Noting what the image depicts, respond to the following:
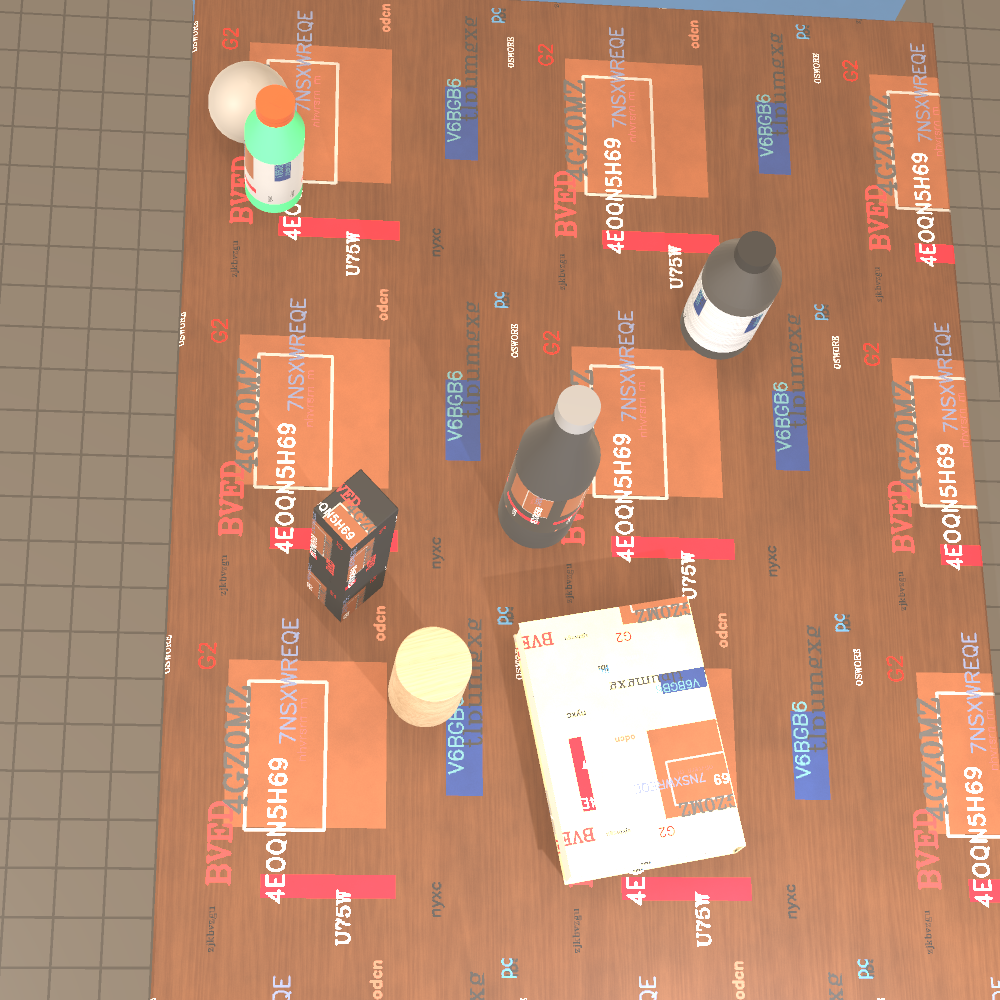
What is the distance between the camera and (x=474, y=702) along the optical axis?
5.133 ft

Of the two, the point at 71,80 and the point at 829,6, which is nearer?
the point at 829,6

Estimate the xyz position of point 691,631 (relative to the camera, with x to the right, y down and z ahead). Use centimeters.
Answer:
(14.7, 10.1, 156.7)

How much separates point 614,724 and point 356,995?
0.900ft

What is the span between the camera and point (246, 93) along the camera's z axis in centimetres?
163.9

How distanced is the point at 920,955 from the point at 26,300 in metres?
1.394

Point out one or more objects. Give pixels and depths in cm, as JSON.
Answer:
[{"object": "box", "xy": [350, 544], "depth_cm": 139.6}]

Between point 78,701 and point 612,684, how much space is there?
0.942 meters

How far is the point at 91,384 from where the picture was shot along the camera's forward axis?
2.423m

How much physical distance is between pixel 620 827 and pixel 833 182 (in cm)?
59.9

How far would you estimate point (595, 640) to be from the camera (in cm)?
155.6

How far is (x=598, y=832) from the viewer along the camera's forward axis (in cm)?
150.8

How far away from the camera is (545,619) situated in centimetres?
155.6

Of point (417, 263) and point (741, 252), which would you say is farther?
point (417, 263)

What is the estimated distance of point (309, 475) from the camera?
1.609 metres

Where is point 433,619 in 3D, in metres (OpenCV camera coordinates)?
(-0.051, 0.092, 1.582)

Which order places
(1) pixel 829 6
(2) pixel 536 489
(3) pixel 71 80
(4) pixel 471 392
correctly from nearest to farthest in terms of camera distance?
(2) pixel 536 489, (4) pixel 471 392, (1) pixel 829 6, (3) pixel 71 80

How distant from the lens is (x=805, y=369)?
5.539 feet
